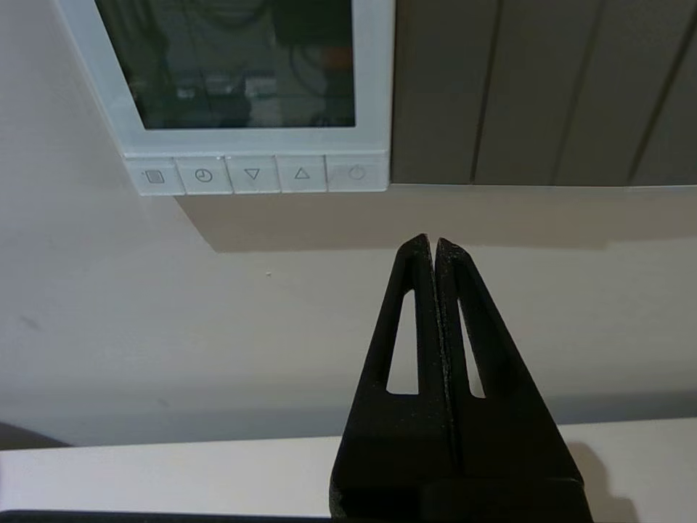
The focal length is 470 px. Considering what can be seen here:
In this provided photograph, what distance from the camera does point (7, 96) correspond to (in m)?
0.164

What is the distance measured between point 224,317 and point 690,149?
0.705 ft

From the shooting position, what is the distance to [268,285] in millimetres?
230

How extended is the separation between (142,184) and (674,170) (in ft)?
0.609

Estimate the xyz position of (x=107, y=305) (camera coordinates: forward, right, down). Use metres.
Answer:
(0.241, -0.116, 0.021)

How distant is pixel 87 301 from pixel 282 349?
0.322 ft

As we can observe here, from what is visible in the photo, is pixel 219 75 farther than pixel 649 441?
No

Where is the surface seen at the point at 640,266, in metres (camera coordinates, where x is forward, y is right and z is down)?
(0.218, 0.143, 0.003)

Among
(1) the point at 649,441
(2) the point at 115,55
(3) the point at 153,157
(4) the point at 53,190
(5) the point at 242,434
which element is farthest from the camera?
(5) the point at 242,434

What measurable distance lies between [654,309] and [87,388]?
13.10 inches

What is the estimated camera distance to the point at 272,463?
0.280 m

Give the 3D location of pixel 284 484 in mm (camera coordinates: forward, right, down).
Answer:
(269, -36, 126)

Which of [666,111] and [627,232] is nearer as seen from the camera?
[666,111]

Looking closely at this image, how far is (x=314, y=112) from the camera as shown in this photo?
0.482 feet

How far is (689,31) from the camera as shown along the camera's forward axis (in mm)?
128

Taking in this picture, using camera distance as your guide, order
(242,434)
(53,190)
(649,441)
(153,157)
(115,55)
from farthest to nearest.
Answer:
(242,434)
(649,441)
(53,190)
(153,157)
(115,55)

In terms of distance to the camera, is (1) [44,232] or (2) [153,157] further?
(1) [44,232]

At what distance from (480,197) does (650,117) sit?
66 millimetres

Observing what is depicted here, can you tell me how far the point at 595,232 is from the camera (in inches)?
7.97

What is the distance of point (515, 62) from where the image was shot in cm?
13.6

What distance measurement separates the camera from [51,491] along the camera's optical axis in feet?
0.904

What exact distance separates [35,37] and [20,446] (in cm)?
31.6

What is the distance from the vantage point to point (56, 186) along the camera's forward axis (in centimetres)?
19.0
